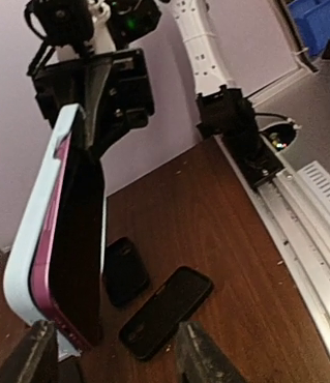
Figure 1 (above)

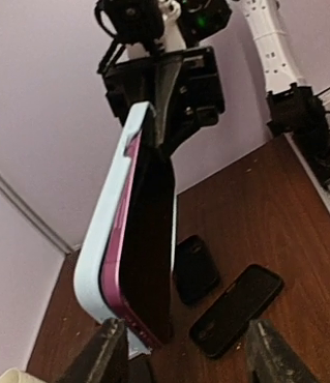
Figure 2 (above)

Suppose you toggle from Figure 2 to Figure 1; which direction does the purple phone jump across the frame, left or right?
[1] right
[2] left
2
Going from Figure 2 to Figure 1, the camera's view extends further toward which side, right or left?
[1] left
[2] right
2
